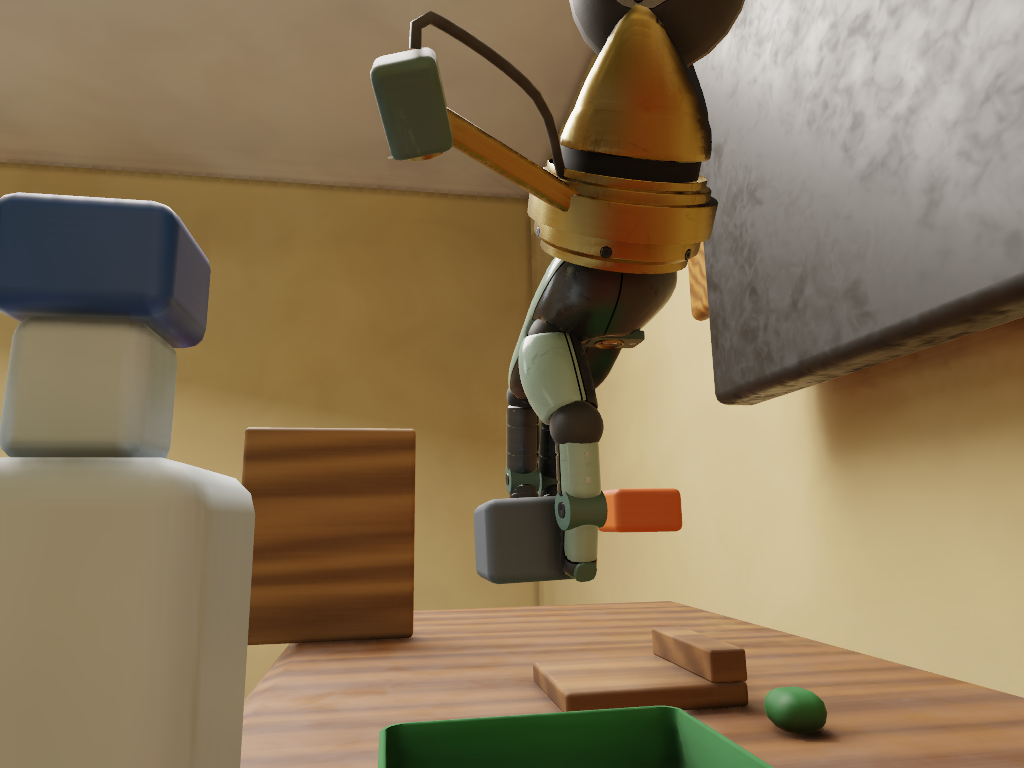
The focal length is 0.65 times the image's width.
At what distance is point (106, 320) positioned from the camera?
13.7cm

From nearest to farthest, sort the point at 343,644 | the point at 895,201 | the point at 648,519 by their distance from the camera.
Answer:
the point at 648,519
the point at 343,644
the point at 895,201

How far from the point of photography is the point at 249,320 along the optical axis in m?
3.112

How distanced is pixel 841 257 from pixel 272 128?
8.619 feet

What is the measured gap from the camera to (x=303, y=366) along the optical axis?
3114 mm

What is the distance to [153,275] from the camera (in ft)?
0.442

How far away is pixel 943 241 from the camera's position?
2.161 ft

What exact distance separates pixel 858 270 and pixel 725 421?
664 mm

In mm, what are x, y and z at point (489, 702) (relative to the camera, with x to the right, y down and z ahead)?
(-15, 211, 448)

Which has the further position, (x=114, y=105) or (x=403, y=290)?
(x=403, y=290)

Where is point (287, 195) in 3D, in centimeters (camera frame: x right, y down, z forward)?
(-108.6, -91.2, 326.3)

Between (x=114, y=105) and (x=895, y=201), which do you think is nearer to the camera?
(x=895, y=201)

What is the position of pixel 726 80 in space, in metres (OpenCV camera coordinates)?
(0.350, -0.495, 1.100)

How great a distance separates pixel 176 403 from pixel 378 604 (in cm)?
265.4

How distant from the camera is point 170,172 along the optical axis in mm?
3170

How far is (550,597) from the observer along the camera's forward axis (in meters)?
2.880

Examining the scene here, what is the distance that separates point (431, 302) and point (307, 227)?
693 mm

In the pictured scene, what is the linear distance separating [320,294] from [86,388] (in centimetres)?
320.0

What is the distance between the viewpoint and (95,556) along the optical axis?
111mm

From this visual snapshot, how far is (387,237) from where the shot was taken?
3.311m

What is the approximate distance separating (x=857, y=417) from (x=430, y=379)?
237.7 centimetres

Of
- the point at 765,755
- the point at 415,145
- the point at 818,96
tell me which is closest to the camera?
the point at 415,145

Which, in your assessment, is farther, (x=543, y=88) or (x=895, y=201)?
(x=543, y=88)
